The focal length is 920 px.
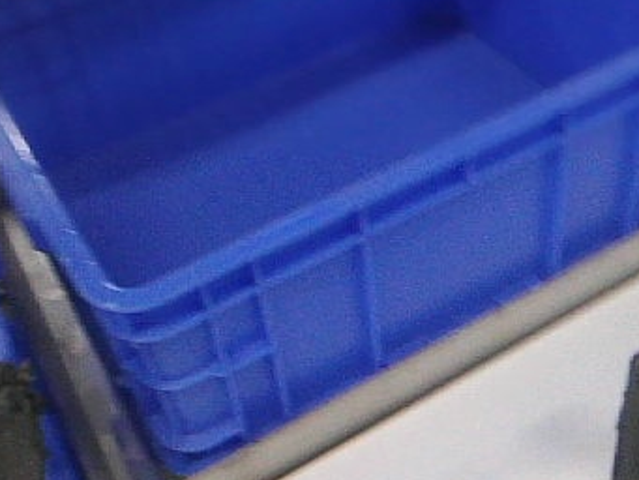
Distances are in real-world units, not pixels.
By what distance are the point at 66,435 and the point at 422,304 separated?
0.740ft

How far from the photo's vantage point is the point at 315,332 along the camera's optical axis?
1.697 feet

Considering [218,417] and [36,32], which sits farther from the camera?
[36,32]

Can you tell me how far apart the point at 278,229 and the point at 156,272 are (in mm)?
219

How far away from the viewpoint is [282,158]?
28.12 inches

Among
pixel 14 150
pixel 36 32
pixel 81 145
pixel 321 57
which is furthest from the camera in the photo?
pixel 321 57

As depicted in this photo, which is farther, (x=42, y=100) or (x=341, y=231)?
(x=42, y=100)

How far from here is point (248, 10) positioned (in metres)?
0.724

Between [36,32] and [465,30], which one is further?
[465,30]

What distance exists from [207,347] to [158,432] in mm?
84

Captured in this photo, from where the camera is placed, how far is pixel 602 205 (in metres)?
0.591

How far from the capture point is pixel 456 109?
73.8cm

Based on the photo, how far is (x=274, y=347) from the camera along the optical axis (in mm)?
500

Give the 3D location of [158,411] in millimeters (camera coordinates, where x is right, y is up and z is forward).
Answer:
(-93, -98, 532)

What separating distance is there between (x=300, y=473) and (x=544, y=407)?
0.153m

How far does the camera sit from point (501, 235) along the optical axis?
1.810 ft

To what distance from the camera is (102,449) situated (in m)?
0.544

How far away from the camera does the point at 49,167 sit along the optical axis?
0.713m

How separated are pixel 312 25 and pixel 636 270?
0.327 m

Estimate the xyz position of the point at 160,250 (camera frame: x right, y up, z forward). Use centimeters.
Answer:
(-11.4, -0.7, 65.9)

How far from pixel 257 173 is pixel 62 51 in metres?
0.168

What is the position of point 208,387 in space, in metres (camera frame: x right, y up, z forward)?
(-0.060, -0.080, 0.502)

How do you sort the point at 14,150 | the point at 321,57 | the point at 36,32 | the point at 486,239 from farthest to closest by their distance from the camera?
1. the point at 321,57
2. the point at 36,32
3. the point at 486,239
4. the point at 14,150
